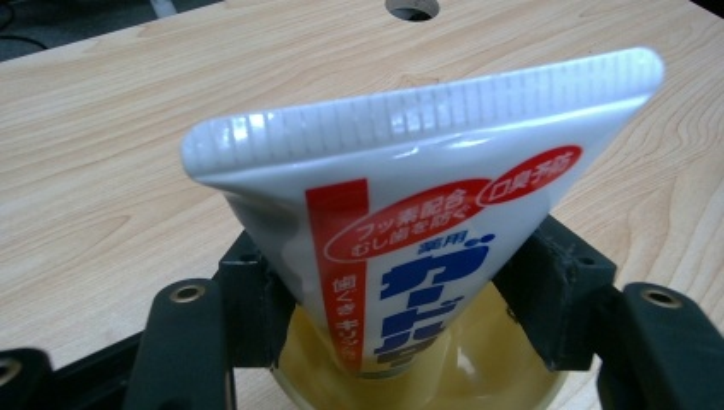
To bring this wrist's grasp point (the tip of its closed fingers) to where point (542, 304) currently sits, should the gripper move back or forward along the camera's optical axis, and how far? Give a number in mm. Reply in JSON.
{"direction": "back", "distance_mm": 36}

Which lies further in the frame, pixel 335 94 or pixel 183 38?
pixel 183 38

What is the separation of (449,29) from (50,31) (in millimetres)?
1513

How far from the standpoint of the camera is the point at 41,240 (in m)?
0.200

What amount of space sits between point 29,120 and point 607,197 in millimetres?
378

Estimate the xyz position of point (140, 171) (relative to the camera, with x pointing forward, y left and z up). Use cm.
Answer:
(22.6, 13.6, 2.1)

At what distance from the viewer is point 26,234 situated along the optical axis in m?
0.201

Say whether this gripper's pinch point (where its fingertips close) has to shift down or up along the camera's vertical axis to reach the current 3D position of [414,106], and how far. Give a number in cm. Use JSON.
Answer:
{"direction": "up", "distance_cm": 1.7}

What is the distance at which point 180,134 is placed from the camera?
0.798 feet

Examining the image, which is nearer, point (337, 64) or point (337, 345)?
point (337, 345)

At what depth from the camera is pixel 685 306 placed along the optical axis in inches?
2.41

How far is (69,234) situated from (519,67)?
33.0 centimetres

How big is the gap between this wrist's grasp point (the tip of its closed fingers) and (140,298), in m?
0.148

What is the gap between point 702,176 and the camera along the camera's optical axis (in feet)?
0.819

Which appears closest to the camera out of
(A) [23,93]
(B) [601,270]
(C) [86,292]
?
(B) [601,270]

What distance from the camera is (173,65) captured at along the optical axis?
27.6 centimetres

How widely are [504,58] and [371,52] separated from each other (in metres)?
0.110

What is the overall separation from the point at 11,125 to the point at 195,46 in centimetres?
13.1

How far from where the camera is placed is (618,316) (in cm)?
6.4

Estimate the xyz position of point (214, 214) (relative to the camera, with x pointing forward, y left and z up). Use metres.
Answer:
(0.214, 0.086, -0.005)

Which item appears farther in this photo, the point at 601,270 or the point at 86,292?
the point at 86,292

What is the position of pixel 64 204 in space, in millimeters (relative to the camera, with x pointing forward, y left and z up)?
(212, 172, 1)

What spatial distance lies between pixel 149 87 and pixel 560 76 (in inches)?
11.50

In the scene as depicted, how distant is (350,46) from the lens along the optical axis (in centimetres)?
30.0

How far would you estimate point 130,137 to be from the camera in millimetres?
239

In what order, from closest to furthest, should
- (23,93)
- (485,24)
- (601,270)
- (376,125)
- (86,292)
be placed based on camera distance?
(376,125) < (601,270) < (86,292) < (23,93) < (485,24)

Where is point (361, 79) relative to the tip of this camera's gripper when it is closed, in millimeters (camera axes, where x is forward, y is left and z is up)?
(167, 10, 103)
